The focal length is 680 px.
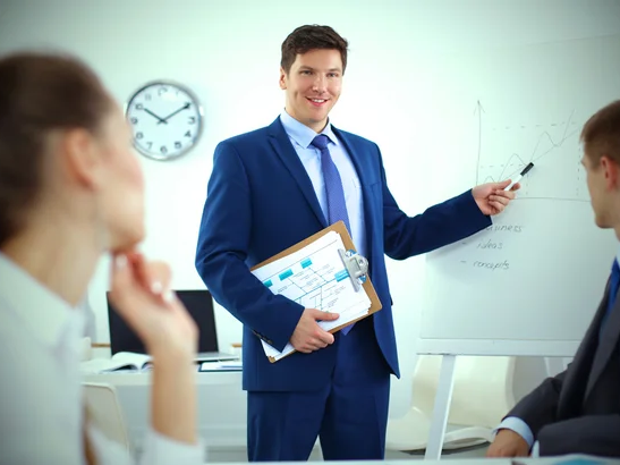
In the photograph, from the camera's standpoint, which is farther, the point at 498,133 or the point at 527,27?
the point at 527,27

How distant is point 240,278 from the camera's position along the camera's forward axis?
4.83ft

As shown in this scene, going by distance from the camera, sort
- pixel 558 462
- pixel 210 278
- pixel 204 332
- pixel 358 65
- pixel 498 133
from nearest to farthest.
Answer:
pixel 558 462, pixel 210 278, pixel 498 133, pixel 204 332, pixel 358 65

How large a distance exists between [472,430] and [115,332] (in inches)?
54.2

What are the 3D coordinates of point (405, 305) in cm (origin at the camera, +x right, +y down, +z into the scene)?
(47, 36, 334)

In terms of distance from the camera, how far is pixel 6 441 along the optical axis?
571 millimetres

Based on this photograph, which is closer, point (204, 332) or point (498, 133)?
point (498, 133)

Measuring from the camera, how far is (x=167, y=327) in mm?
687

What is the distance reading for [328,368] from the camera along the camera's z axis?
1.54 metres

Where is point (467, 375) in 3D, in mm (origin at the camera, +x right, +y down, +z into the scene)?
(593, 540, 2536)

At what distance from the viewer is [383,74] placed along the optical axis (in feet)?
10.9

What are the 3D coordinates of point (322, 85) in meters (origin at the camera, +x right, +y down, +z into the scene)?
(0.03, -0.34, 1.58)

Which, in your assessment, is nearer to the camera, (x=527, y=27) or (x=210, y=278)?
(x=210, y=278)

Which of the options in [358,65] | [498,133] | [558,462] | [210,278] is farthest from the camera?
[358,65]

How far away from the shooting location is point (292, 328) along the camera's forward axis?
147 cm

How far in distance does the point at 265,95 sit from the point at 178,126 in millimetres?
462

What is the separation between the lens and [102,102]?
26.8 inches

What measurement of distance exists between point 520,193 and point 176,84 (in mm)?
2036

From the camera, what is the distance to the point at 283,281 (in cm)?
151

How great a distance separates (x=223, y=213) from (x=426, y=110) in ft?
6.61

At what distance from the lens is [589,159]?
1085 millimetres

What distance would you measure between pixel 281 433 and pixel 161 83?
7.36 ft

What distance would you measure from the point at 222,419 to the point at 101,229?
2968 mm
